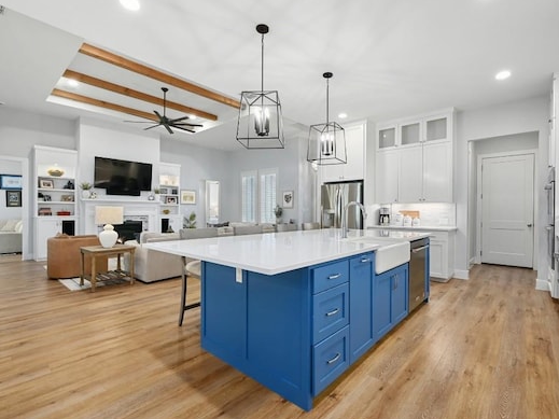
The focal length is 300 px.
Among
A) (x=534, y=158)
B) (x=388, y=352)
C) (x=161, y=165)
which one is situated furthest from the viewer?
(x=161, y=165)

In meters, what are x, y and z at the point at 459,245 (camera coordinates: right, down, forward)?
(3.09, 0.61, 4.91)

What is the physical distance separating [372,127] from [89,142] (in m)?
6.30

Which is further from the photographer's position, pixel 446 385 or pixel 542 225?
pixel 542 225

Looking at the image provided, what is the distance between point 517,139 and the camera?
18.2 feet

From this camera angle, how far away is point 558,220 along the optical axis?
338 cm

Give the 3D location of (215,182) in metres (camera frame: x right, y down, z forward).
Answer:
(-2.04, -0.87, 9.75)

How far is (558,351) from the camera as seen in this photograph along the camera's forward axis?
7.41ft

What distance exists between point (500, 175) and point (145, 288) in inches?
267

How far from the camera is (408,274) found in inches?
117

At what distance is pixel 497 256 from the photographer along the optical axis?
583 cm

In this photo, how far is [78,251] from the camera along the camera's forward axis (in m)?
4.88

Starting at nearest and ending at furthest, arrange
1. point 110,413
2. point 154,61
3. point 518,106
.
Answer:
1. point 110,413
2. point 154,61
3. point 518,106

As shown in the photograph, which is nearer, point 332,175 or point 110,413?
point 110,413

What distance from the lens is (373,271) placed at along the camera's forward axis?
7.48 ft

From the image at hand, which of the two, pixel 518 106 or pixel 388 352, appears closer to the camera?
pixel 388 352

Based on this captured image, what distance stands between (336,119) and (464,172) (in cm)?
245

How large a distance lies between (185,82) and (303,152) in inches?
138

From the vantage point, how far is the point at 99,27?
301 centimetres

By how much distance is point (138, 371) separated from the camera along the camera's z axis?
212cm

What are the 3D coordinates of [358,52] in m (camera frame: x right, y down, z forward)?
(0.87, -1.73, 3.26)

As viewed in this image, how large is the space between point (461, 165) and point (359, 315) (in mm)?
4124

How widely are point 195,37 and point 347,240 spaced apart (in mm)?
2558
